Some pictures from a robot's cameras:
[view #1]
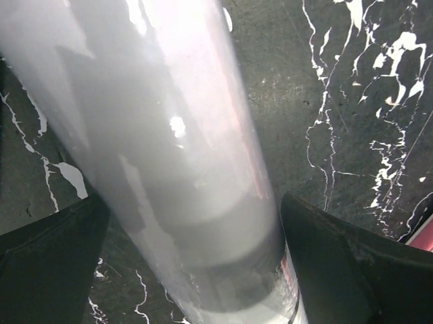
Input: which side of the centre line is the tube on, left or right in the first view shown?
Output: left
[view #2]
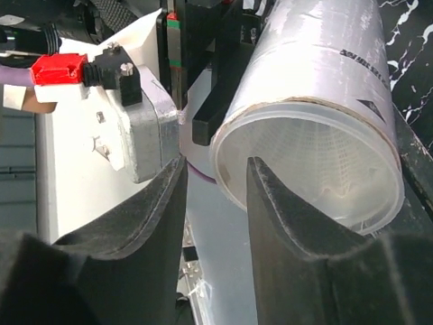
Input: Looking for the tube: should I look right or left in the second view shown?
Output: right
